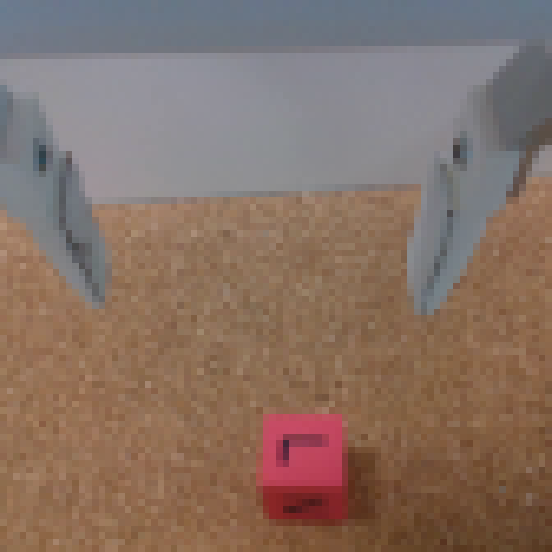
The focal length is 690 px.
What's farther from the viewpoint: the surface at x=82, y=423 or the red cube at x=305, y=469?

Probably the surface at x=82, y=423.

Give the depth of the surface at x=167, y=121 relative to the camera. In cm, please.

Estimated at 46.9 centimeters.

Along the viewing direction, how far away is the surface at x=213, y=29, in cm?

It's about 49.1 centimeters away.

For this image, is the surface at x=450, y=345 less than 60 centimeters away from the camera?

yes

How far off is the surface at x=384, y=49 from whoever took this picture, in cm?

It's 46.0 centimeters away.

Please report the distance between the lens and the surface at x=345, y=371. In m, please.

I'd estimate 0.373 meters.

